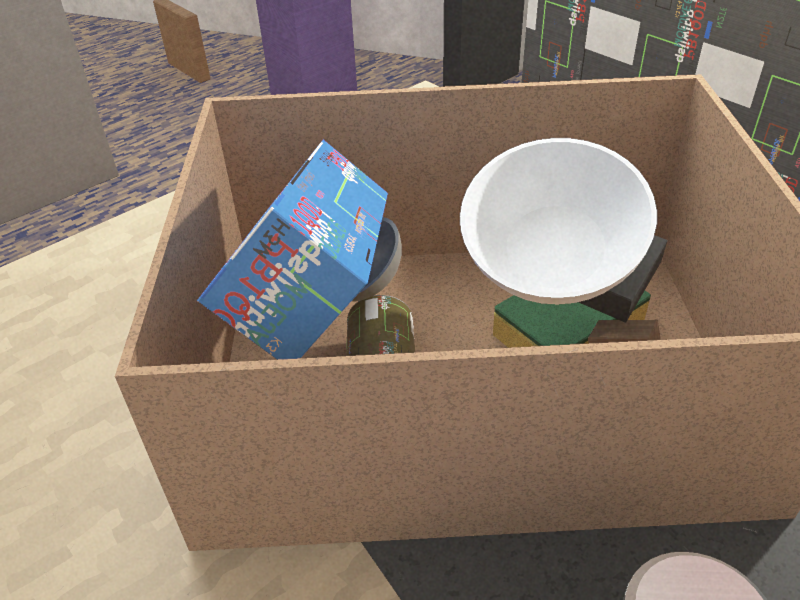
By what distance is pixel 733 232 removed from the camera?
0.546m

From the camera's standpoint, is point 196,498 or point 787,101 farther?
point 787,101

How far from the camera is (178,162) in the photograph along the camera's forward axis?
2.537 m

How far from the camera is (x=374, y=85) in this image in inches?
115.06

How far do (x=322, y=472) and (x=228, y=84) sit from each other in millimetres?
2784

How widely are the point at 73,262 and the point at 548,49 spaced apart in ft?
2.366

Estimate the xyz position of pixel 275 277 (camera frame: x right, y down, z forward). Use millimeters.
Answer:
(-67, -12, 401)

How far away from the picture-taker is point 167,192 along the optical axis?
94.53 inches

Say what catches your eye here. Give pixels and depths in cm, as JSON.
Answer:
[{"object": "bowl", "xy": [558, 220], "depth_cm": 51.5}]

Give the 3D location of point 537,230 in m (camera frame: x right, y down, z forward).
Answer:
(0.095, -0.048, 0.514)

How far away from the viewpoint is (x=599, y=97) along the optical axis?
0.604m

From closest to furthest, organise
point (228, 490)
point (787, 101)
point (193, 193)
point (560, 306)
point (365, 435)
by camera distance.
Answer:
point (365, 435)
point (228, 490)
point (193, 193)
point (560, 306)
point (787, 101)

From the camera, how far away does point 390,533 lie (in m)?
0.483

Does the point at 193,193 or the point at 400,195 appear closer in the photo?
the point at 193,193

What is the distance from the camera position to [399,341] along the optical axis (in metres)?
0.552

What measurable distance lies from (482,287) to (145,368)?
1.175 feet

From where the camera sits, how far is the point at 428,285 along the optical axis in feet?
2.206

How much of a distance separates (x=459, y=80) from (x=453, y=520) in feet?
8.067
